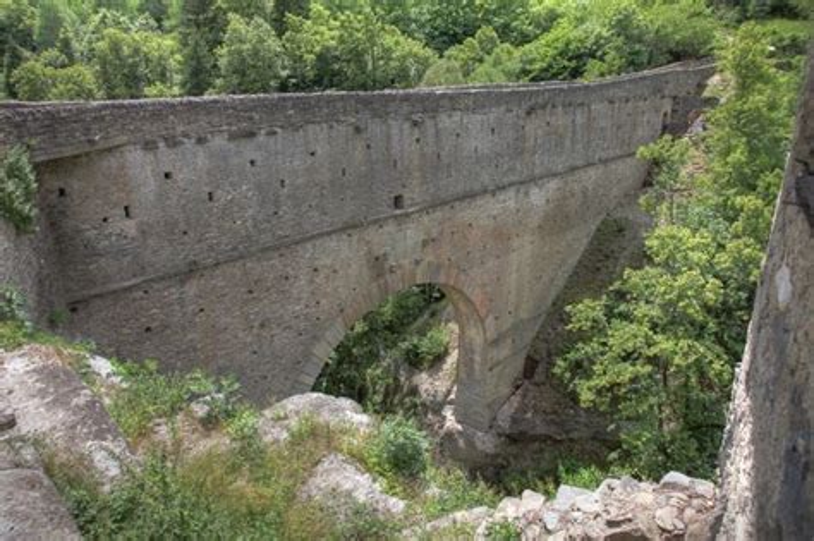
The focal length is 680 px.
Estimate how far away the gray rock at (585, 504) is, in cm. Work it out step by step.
Endpoints: (573, 503), (600, 503)
True size: about 23.1 cm
Size in the image = 600 - 573 = 27 px
Distance from the camera = focal length * true size / size in the image = 680 * 23.1 / 27 = 581.8 cm
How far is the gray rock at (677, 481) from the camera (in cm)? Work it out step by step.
Endpoints: (660, 480), (690, 483)
True size: about 26.6 cm
Size in the image = sqrt((690 - 660)^2 + (483 - 480)^2) = 30 px
Distance from the camera = focal length * true size / size in the image = 680 * 26.6 / 30 = 602.9 cm
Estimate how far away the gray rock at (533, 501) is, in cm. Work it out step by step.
Endpoints: (521, 500), (545, 500)
True size: about 23.3 cm
Size in the image = 545 - 521 = 24 px
Distance from the camera = focal length * true size / size in the image = 680 * 23.3 / 24 = 660.2 cm
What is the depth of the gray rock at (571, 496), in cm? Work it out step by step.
Endpoints: (555, 493), (592, 493)
True size: about 33.2 cm
Size in the image = 592 - 555 = 37 px
Distance from the camera = focal length * true size / size in the image = 680 * 33.2 / 37 = 610.2 cm
